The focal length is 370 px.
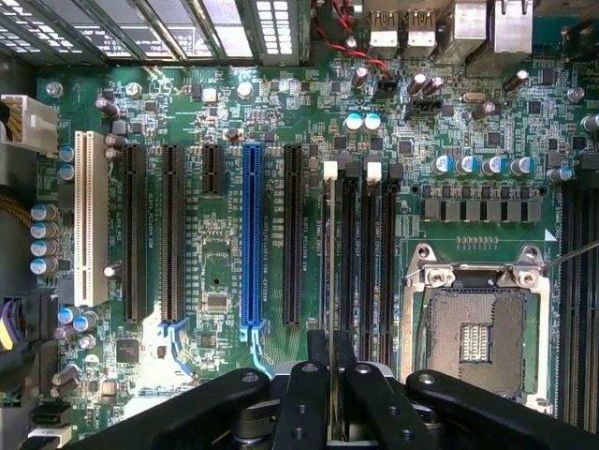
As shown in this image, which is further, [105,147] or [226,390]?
[105,147]

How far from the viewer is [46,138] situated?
7.20 inches

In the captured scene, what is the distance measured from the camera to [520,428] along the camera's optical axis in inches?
3.06

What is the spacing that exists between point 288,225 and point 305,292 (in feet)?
0.119

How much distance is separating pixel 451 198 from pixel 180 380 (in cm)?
17.1

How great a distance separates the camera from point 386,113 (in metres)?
0.190

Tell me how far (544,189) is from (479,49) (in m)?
0.079

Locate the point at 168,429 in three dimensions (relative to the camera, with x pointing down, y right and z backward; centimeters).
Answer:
(4.2, -2.7, -7.7)

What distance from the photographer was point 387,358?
0.620ft

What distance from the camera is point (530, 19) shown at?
0.522 feet

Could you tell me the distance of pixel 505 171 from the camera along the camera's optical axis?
0.620 feet

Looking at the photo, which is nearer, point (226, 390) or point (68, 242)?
point (226, 390)

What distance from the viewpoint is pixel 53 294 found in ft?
0.611

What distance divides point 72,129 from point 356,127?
14.8 cm

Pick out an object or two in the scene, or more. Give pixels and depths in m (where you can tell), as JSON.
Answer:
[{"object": "ram", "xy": [331, 282]}, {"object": "empty processor socket", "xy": [477, 328], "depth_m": 0.189}]

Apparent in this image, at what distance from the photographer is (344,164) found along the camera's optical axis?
18.9 cm

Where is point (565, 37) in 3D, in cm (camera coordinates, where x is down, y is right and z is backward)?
(-9.6, 13.3, -18.2)
